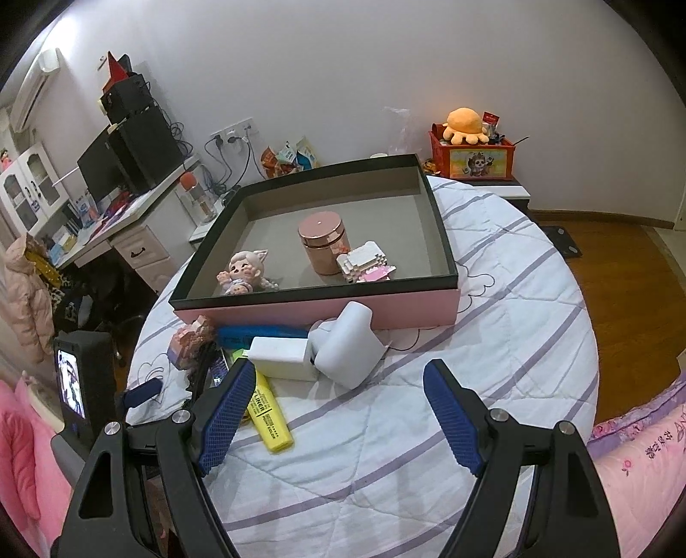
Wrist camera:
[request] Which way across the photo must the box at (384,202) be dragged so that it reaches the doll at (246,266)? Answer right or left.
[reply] Left.
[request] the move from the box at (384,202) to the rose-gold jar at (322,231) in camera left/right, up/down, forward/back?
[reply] 3.1 inches left, then 2.7 inches down, then 4.0 inches back.
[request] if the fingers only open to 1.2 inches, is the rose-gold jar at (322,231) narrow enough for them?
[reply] No.
